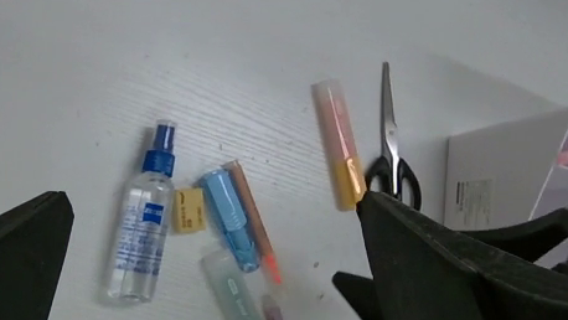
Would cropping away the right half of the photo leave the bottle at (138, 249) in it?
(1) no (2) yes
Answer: (2) yes
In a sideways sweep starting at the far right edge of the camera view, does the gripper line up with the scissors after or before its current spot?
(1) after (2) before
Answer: (2) before
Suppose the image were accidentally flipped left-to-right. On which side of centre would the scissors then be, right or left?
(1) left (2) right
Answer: (1) left
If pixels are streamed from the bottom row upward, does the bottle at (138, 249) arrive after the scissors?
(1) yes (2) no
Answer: (2) no
